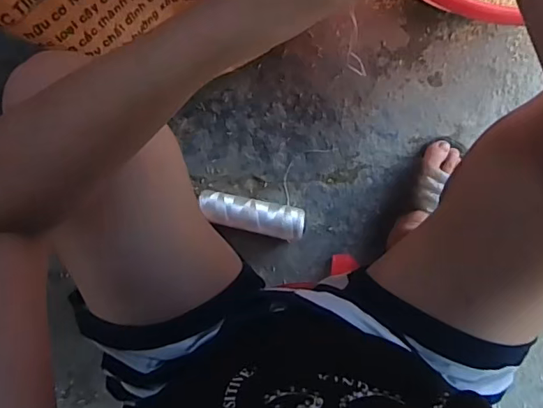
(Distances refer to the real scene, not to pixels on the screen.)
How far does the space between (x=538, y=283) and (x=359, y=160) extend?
1.258ft

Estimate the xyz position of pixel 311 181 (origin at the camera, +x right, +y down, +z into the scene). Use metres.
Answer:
(0.060, -0.034, 0.734)

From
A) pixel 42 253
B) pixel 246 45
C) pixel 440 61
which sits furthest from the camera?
pixel 440 61

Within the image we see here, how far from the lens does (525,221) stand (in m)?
0.353

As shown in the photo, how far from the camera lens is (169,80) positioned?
239 mm

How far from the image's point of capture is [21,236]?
285mm

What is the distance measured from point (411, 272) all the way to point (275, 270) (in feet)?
1.048

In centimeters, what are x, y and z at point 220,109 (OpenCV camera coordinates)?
(-7.5, -14.1, 72.9)

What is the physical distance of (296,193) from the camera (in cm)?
73.7

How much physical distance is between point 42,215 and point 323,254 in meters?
0.507

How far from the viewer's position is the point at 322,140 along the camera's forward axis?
72.5cm

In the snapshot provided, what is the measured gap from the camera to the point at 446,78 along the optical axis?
0.713 m

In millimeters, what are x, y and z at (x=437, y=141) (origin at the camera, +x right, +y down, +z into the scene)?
(238, -90, 702)

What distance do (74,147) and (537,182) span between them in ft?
0.976

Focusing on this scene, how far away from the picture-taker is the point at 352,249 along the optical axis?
0.737 m

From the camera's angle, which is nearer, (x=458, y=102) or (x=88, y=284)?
(x=88, y=284)

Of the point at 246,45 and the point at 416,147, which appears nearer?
the point at 246,45

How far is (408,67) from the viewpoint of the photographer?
0.713 meters

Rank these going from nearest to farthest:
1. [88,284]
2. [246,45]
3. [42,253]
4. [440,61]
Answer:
[246,45], [42,253], [88,284], [440,61]

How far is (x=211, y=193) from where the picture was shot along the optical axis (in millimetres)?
715

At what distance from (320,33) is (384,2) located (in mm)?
102

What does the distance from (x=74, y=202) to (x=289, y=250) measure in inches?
18.58

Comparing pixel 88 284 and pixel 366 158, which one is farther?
pixel 366 158
